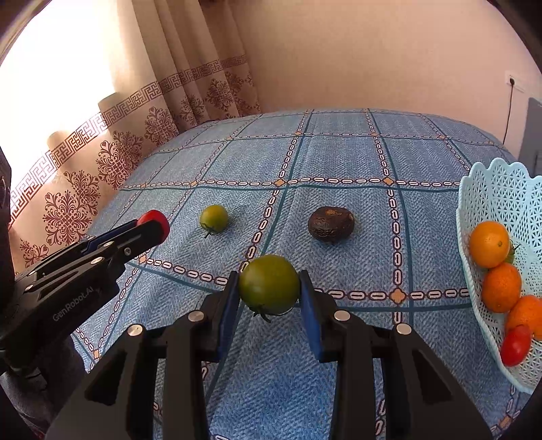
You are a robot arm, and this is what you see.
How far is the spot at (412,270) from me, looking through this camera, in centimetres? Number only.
13.3
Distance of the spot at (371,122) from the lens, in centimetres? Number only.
31.9
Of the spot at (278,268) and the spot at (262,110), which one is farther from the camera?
spot at (262,110)
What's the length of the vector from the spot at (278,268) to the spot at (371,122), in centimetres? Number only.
34.9
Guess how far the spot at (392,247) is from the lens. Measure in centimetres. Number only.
15.2
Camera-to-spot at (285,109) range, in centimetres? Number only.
101.3
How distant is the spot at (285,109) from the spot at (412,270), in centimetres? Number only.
110.0
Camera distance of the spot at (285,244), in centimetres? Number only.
18.4
